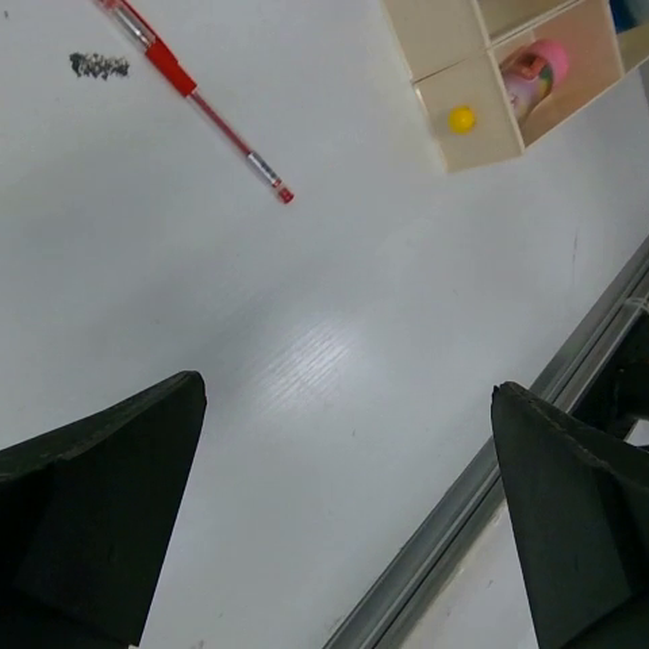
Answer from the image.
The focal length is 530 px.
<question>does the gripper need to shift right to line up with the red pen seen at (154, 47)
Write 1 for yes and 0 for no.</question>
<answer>0</answer>
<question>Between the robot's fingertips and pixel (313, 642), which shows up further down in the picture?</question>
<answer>pixel (313, 642)</answer>
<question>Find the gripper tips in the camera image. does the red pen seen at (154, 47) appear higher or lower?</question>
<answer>higher</answer>
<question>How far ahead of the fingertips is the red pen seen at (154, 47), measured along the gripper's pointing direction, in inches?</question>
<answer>8.5</answer>
